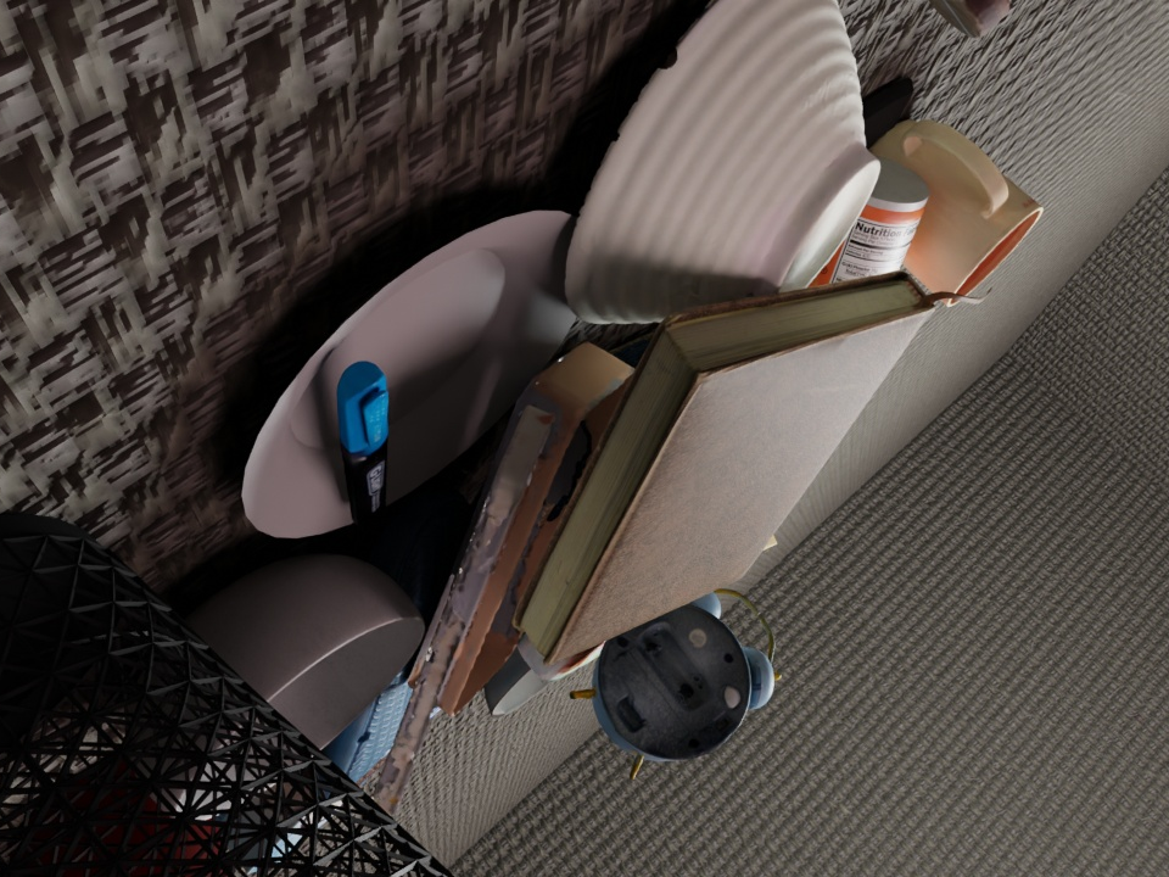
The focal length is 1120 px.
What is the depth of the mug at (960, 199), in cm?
70.8
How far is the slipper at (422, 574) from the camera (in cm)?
62.2
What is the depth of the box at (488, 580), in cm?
54.0
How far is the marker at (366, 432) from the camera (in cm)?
42.5
